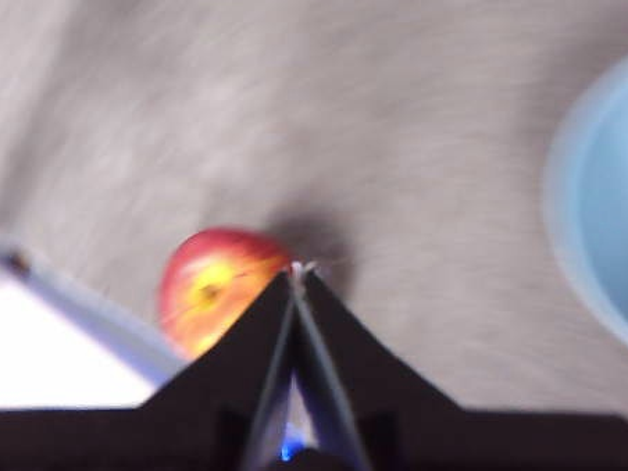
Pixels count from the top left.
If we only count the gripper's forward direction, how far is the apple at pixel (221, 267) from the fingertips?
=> 14.7 cm
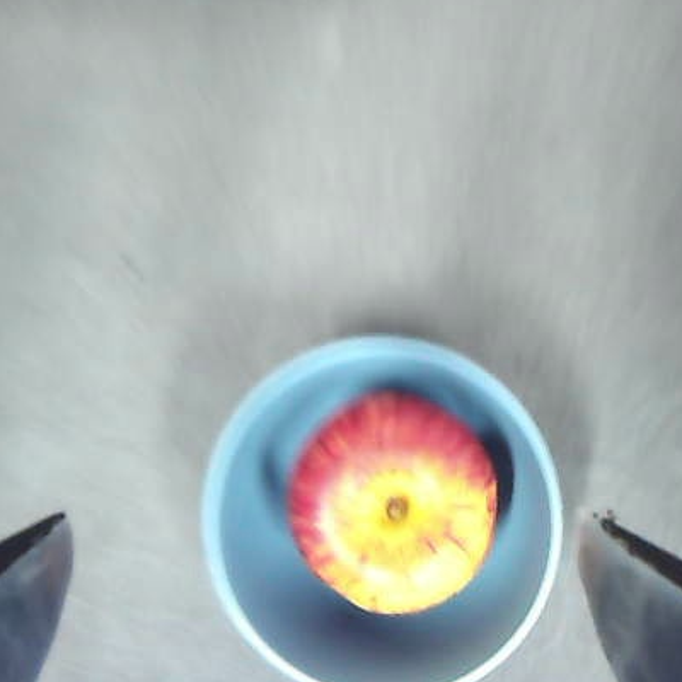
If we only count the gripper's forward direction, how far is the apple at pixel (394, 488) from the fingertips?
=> 12.6 cm
